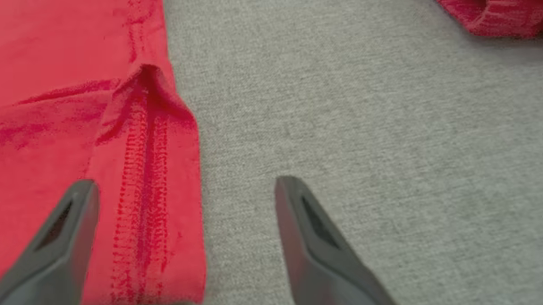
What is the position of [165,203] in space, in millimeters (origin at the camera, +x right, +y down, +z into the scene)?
(-35, 17, 143)

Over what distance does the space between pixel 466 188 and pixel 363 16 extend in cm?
10.4

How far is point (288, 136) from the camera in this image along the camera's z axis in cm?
17.5

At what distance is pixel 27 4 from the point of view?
222mm

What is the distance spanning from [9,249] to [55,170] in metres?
0.03

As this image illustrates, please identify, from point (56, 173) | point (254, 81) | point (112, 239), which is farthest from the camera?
point (254, 81)

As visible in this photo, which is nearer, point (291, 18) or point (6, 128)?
point (6, 128)

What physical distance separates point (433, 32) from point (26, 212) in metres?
0.19

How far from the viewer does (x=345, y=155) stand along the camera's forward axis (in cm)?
17.0

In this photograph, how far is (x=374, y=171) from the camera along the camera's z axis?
0.545ft

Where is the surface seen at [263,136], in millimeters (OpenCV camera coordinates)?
(-3, -6, 174)

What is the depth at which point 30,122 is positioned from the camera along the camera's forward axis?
0.16m

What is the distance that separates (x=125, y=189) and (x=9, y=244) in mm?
43

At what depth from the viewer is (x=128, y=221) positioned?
0.13m

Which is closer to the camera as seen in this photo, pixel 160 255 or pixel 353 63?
pixel 160 255

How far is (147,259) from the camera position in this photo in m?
0.13

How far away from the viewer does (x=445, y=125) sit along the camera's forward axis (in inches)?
7.18

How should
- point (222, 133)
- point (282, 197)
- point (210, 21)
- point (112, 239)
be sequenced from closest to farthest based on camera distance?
1. point (282, 197)
2. point (112, 239)
3. point (222, 133)
4. point (210, 21)

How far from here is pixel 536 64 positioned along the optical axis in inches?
8.20

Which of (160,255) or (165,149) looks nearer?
(160,255)

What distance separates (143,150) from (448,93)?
12.3 centimetres

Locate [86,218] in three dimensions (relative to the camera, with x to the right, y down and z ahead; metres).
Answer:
(-0.039, 0.014, 0.088)

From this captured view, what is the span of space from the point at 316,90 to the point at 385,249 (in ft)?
0.24
